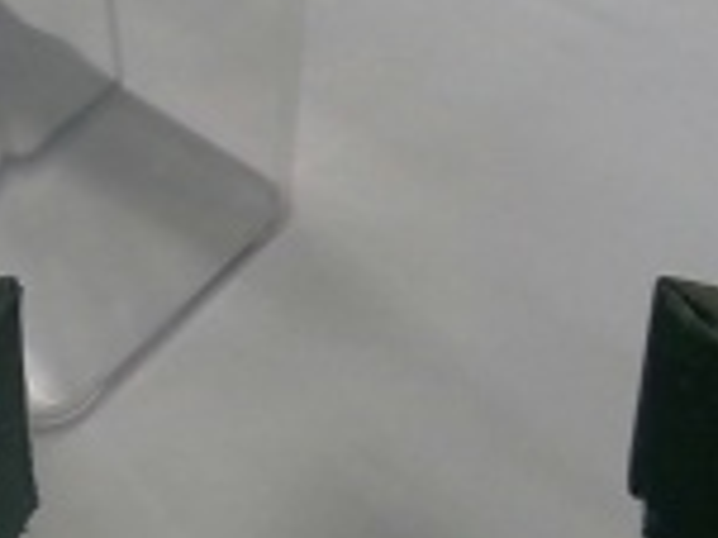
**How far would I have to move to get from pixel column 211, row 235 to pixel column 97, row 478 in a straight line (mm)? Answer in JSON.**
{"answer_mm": 44}

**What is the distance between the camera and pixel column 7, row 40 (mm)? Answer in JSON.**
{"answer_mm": 103}

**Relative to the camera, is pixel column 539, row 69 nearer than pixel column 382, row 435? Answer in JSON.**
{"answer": false}

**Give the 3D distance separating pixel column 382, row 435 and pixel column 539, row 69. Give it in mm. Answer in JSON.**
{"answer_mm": 83}

